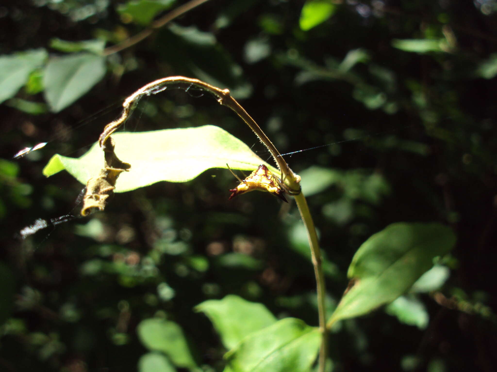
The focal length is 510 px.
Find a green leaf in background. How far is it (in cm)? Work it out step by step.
Pixel: (162, 157)
Opposite edges: (43, 169), (274, 167)
Span in pixels = sqrt((274 - 43)^2 + (169 - 167)^2) = 231 px
Actual span ≈ 4.1 cm
Distance from the camera = focal length * actual span / span in pixels = 510 * 4.1 / 231 = 9.1 cm
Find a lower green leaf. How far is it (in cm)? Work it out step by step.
Pixel: (391, 265)
Opposite edges: (328, 322), (442, 224)
Span in pixels = sqrt((442 - 328)^2 + (322 - 224)^2) = 150 px
Actual span ≈ 3.3 cm
Distance from the camera = focal length * actual span / span in pixels = 510 * 3.3 / 150 = 11.2 cm
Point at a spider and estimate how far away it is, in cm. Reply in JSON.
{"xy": [258, 183], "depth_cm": 8.6}
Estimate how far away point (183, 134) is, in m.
0.094
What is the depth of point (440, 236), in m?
0.113
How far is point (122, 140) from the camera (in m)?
0.095
